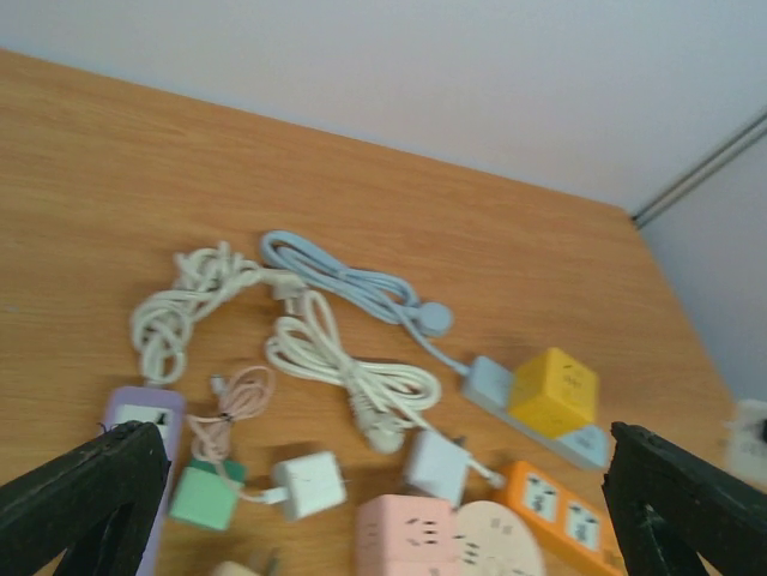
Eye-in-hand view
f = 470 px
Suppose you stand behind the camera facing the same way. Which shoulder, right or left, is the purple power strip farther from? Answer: Right.
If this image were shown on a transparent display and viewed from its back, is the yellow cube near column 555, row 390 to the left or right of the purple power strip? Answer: Left.
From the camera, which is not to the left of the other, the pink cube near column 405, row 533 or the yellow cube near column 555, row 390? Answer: The yellow cube.
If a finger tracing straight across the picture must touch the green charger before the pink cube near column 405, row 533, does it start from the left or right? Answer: Left.
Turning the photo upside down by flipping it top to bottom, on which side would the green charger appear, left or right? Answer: Left.
